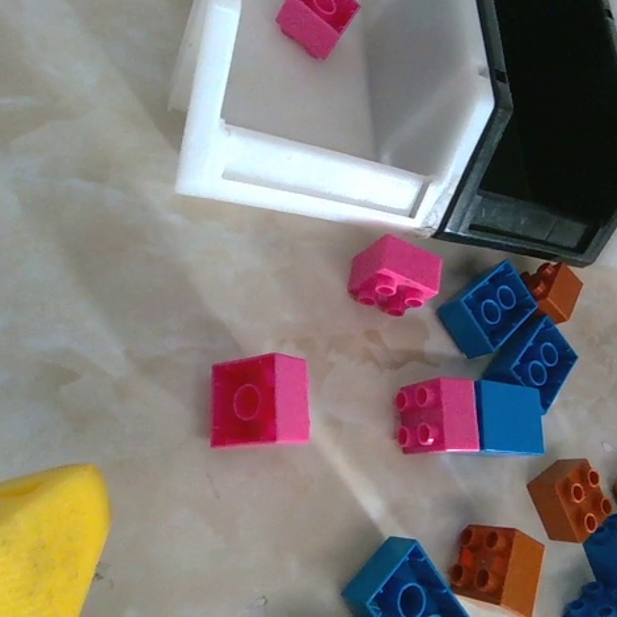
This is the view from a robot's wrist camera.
<question>Which piece, right or left, would the pink lego at (260, 393) land in if the picture were sliced top to bottom at a point between the pink lego at (260, 393) and the pink brick at (397, 275)?</question>
<answer>left</answer>
<question>Panning a tight window horizontally from the pink lego at (260, 393) toward the pink brick at (397, 275): is that a pan to the right or left?</question>
<answer>right</answer>
